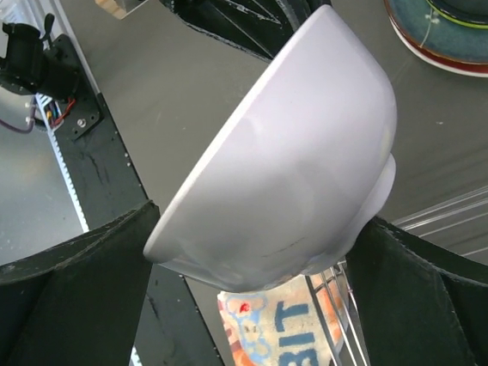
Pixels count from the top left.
To sit at the horizontal centre of the frame, the dish rack seen at (482, 224) should move left.
In this photo, the way the white bowl seen at (277, 198) must go, left or right, to reach the dish rack seen at (482, 224) is right.
the white bowl seen at (277, 198) is the destination; in depth from the camera, the dish rack seen at (482, 224) goes closer
